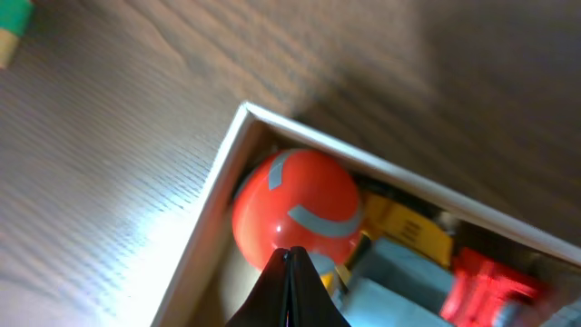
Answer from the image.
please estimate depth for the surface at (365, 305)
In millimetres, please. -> 115 mm
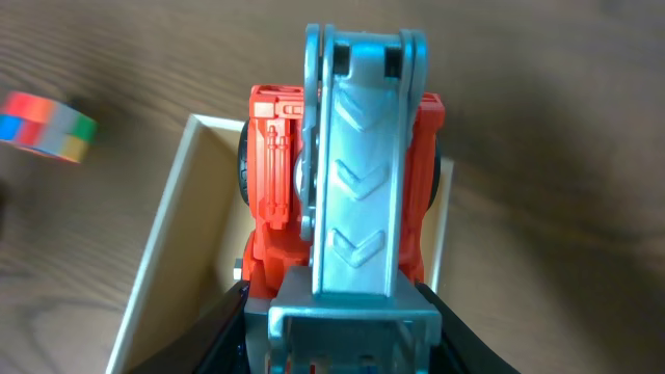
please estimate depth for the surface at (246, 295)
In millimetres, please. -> 83 mm
